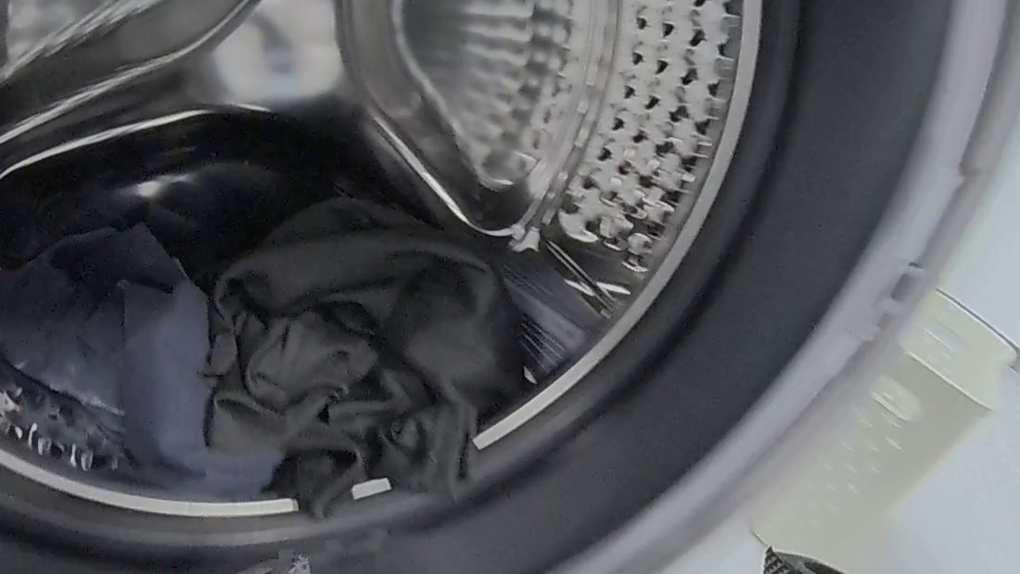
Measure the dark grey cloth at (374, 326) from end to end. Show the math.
Real size ≈ 13.2 cm
Edges: (287, 460), (439, 230)
Size in pixels = √((439 − 287)² + (460 − 230)²) = 276 px
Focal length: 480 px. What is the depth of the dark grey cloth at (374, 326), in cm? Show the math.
Distance from the camera = focal length × real size / size in pixels = 480 × 13.2 / 276 = 23.0 cm
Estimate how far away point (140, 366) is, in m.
0.195
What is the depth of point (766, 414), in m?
0.161
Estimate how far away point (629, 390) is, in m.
0.208
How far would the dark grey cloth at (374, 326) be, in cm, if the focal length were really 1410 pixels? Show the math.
Distance from the camera = focal length × real size / size in pixels = 1410 × 13.2 / 276 = 67.4 cm
